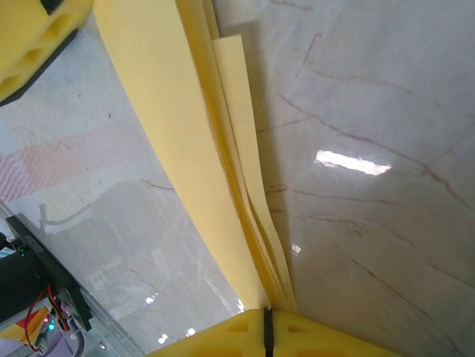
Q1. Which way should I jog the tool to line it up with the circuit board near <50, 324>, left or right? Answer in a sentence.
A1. To center on the circuit board near <50, 324>, the arm must translate left.

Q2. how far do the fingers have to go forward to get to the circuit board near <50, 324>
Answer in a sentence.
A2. For the fingertips to be even with the circuit board near <50, 324>, the arm must advance 22.4 cm.

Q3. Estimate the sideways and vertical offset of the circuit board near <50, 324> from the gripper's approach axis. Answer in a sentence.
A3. The sideways and vertical offset from the gripper's axis to the circuit board near <50, 324> is 26.5 cm left and 23.8 cm down.

